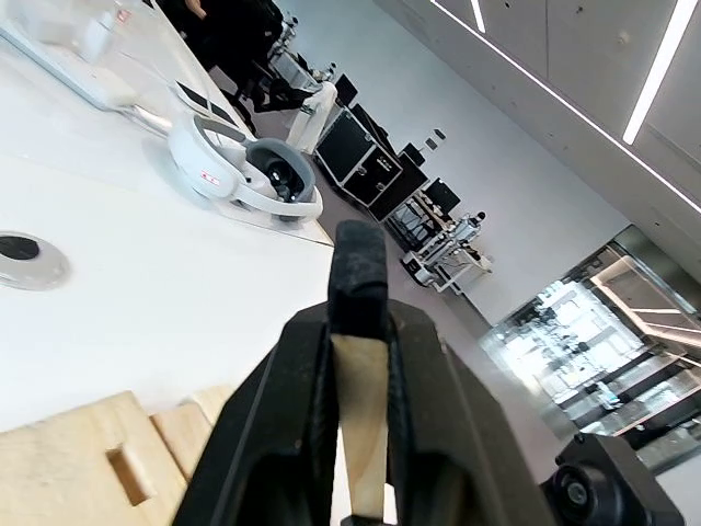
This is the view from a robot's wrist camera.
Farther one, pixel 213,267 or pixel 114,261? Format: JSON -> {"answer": "pixel 213,267"}
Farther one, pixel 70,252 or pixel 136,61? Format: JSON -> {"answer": "pixel 136,61"}
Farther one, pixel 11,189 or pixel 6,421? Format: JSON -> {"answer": "pixel 11,189"}
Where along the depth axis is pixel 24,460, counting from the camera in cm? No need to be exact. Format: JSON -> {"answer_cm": 16}
